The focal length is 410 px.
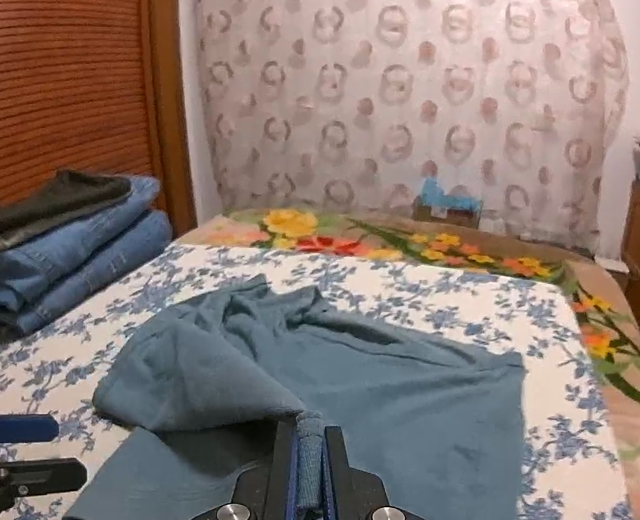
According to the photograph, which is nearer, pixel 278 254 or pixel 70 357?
pixel 70 357

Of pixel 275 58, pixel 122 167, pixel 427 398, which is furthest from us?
pixel 275 58

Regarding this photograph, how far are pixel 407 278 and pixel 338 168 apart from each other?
1.825 meters

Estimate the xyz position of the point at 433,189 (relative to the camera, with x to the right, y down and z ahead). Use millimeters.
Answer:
(569, -366, 2029)

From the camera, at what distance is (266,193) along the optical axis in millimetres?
2379

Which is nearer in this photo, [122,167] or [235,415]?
[235,415]

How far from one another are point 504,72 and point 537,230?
0.812 m

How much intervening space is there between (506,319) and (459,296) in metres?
0.058

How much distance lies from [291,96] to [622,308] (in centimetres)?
183.8

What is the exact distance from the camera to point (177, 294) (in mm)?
432

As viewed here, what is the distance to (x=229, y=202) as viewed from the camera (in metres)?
2.473

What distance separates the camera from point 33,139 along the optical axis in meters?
0.873

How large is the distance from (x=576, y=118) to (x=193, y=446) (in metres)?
2.132

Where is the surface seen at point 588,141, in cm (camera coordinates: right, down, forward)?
(130.7, -64.1, 167.4)

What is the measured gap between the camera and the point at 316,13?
6.239 ft

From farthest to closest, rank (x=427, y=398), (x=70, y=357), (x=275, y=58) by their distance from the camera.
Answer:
(x=275, y=58) → (x=70, y=357) → (x=427, y=398)

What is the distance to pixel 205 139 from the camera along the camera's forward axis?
235.6cm

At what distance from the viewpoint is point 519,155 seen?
6.081ft

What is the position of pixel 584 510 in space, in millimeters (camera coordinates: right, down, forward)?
(159, 138, 173)

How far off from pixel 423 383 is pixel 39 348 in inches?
14.33

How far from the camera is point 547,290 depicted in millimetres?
424

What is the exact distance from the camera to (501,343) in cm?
33.4
